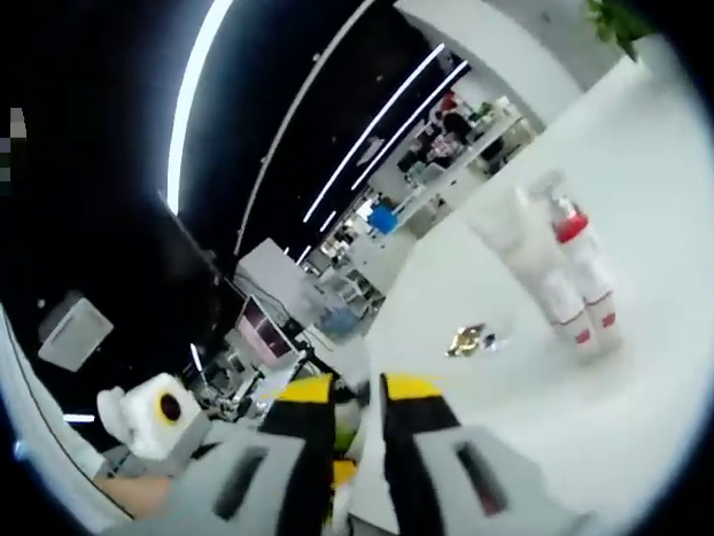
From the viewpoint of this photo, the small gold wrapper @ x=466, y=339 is 0.362 metres away.
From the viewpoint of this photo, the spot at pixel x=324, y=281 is 3.985 metres away.
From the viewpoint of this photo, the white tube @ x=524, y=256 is 0.177 metres away.
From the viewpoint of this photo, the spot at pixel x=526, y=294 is 0.305 metres away.
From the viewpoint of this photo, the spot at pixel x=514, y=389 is 0.206 metres away.
